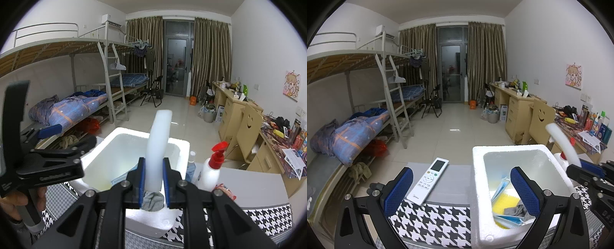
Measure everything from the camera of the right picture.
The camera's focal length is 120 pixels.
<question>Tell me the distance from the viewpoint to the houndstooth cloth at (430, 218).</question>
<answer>230 mm</answer>
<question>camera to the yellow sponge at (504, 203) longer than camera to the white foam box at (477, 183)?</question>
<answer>yep</answer>
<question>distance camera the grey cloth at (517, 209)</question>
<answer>196 mm</answer>
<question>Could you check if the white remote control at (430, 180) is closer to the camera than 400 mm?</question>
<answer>yep</answer>
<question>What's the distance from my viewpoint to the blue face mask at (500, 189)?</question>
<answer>243 mm</answer>
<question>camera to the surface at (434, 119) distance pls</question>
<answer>2673 mm</answer>
